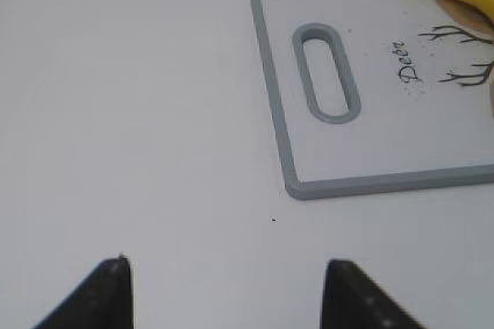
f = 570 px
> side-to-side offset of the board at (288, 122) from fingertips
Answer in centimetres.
Right: 5.1 centimetres.
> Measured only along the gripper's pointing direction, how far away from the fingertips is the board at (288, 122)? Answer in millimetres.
Approx. 309 millimetres.
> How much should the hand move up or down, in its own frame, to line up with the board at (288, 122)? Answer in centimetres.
Down: 5.7 centimetres.
